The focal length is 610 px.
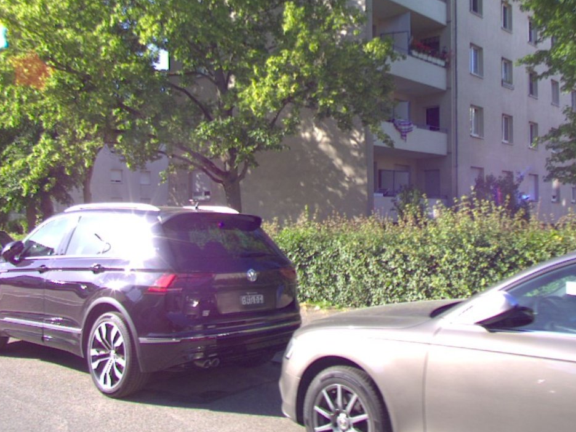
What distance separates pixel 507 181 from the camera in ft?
81.1

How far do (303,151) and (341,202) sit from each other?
270cm

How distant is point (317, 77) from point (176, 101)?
4.60 m

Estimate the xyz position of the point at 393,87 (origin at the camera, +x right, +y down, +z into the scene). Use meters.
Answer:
(2.81, -3.32, 16.09)

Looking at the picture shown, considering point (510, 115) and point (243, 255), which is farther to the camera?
point (510, 115)

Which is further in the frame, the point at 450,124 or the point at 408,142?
the point at 450,124

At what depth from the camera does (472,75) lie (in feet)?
90.8

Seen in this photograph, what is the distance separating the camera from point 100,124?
641 inches

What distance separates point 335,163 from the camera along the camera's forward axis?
2256 centimetres

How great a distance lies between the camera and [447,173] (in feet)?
85.9

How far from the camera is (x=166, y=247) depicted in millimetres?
5102

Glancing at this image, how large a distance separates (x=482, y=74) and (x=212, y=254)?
1024 inches

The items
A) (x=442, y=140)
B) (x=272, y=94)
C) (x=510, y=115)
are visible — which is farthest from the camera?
(x=510, y=115)

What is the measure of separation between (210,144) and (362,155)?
5478 mm

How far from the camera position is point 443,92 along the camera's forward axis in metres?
26.3

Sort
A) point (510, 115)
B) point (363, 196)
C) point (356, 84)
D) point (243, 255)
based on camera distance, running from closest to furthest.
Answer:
point (243, 255) < point (356, 84) < point (363, 196) < point (510, 115)

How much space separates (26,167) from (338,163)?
1279cm

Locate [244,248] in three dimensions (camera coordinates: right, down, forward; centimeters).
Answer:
(-38, 28, 548)

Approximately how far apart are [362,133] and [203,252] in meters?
17.1

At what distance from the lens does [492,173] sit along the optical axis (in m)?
28.9

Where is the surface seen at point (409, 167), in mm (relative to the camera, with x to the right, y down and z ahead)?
(5407, -2082, 26952)

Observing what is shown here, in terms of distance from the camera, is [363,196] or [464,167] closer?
[363,196]

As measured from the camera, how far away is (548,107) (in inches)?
1351
